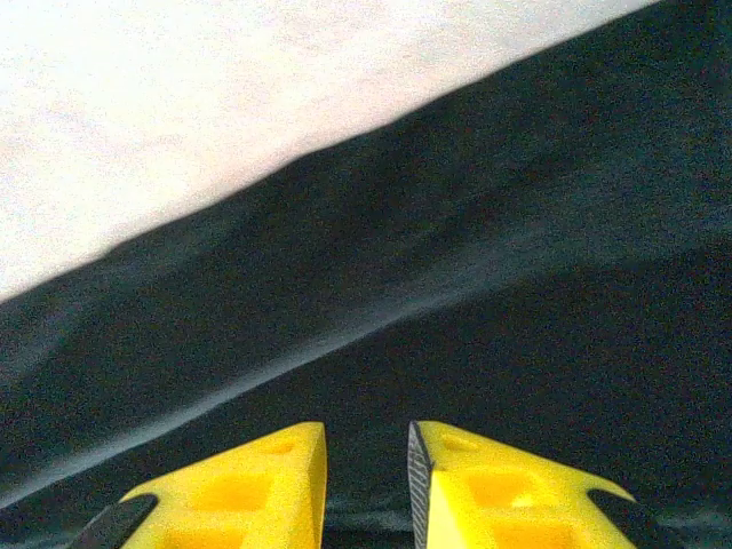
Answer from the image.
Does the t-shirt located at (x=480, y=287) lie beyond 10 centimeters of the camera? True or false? True.
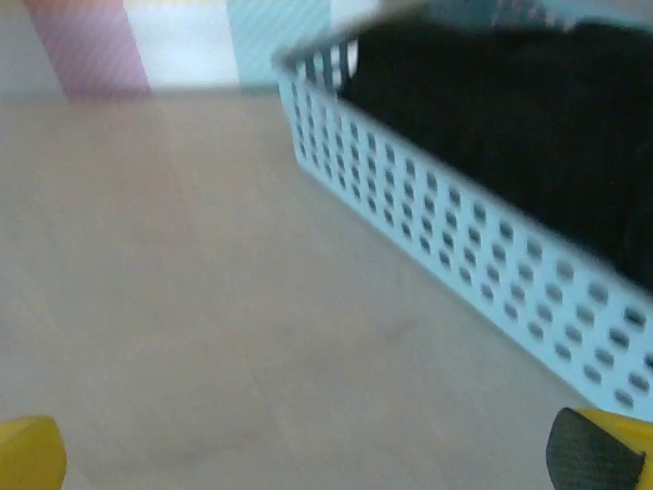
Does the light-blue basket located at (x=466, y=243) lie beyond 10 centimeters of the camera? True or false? True.
